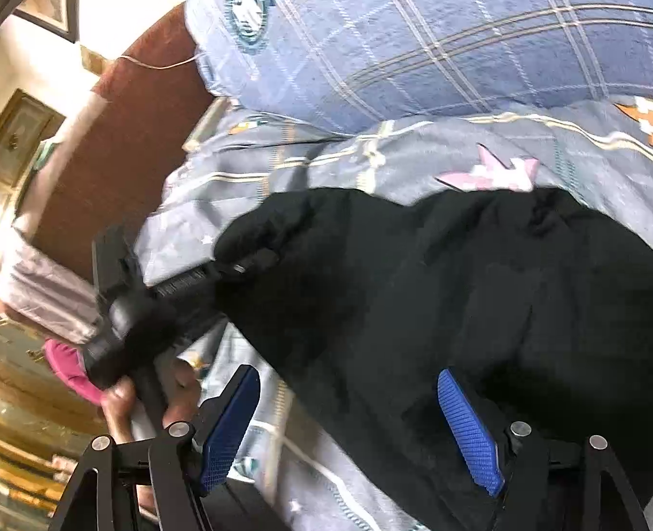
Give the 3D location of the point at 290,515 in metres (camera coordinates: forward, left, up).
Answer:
(0.194, 0.037, -0.220)

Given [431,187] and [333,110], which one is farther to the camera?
[333,110]

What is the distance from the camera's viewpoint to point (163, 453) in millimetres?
60

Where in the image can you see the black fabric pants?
(459,304)

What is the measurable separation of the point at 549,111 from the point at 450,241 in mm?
211

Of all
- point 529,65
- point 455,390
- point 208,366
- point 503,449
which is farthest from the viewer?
point 208,366

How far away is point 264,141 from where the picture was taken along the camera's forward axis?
49.5 centimetres

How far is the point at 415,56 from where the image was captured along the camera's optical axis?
0.277 m

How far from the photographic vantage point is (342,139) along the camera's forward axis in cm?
47.8

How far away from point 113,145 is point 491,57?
745 mm

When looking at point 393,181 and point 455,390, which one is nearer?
point 455,390

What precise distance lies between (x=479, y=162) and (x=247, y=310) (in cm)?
23.7

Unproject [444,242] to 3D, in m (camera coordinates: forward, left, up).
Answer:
(0.175, -0.073, 0.015)

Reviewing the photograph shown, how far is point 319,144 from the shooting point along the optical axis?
49.4cm

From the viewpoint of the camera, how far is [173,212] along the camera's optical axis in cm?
51.5

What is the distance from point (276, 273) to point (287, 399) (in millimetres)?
123

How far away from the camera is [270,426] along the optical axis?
26.4 cm

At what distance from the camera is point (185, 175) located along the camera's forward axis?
0.554 meters
